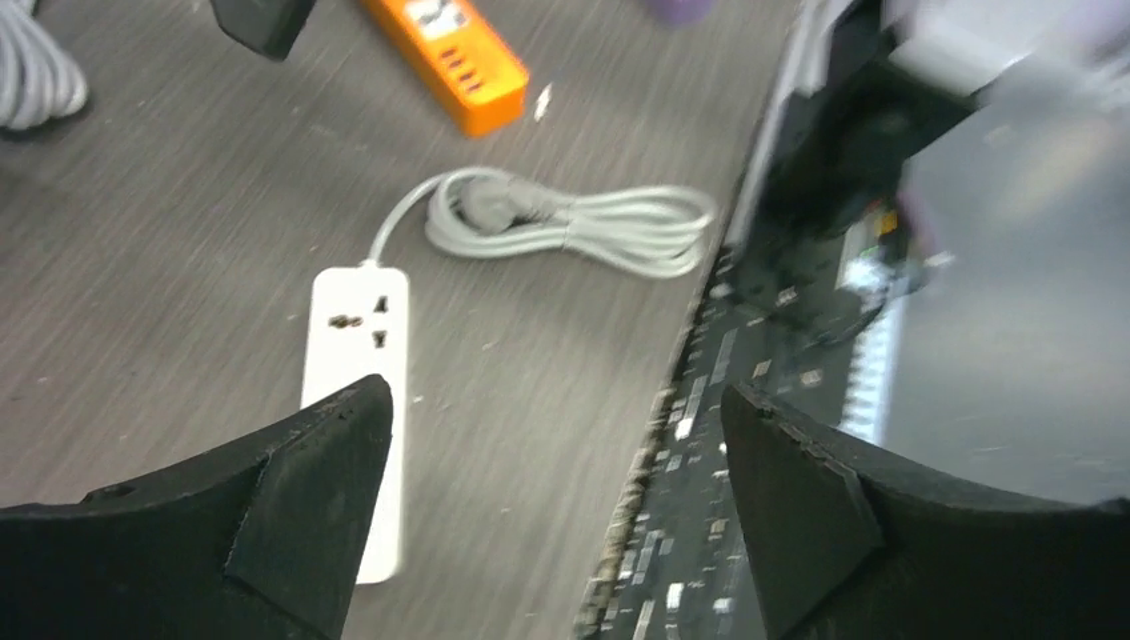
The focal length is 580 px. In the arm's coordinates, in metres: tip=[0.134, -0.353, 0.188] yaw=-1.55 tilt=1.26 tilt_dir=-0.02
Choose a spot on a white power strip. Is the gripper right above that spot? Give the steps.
White power strip: at (359, 299)
Spot straight below the gripper: (519, 479)
Error right in the picture ≈ -0.089 m
Error up in the picture ≈ 0.087 m
Picture right, in the arm's axes = (cos(yaw), sin(yaw)) = (cos(-1.55), sin(-1.55)) = (0.021, -1.000)
Picture up, in the arm's axes = (-sin(yaw), cos(yaw)) = (1.000, 0.021)
Move = error right · picture right + error up · picture up = -0.089 · (0.021, -1.000) + 0.087 · (1.000, 0.021) = (0.085, 0.091) m
Goal = tip + move = (0.134, -0.353) + (0.085, 0.091) = (0.219, -0.262) m
Length of the move = √(0.085² + 0.091²) = 0.125 m
Lined up (within 0.02 m)? 0.125 ≥ 0.02, so no
